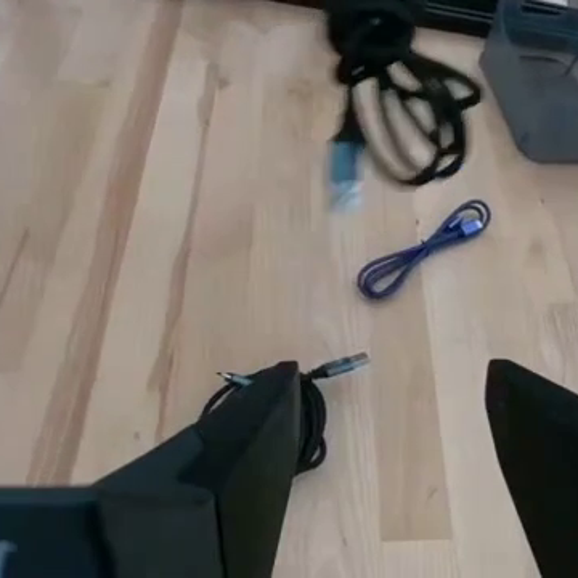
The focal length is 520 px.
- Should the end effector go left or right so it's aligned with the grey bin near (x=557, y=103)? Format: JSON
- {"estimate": "right"}
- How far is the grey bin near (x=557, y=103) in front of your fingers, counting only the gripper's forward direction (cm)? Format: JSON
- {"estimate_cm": 40.5}
